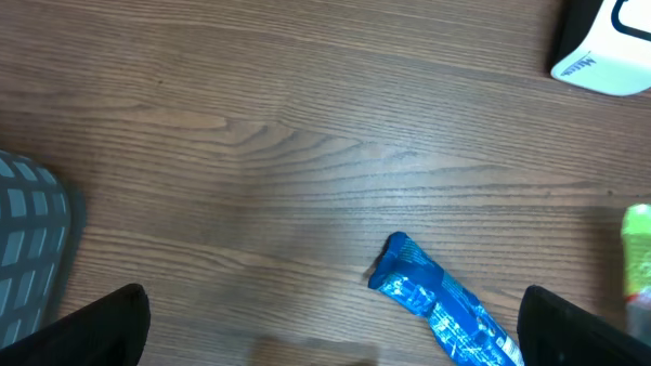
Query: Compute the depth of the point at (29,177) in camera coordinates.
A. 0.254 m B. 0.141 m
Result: A. 0.254 m
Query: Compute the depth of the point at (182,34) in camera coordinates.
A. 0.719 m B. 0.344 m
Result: B. 0.344 m
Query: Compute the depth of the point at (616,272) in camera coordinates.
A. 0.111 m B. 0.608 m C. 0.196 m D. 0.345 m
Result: D. 0.345 m
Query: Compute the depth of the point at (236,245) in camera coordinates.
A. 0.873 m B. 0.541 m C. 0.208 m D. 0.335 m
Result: D. 0.335 m
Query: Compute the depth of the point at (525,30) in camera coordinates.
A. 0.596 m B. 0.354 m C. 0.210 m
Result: B. 0.354 m
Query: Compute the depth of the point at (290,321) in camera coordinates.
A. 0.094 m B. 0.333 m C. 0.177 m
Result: B. 0.333 m
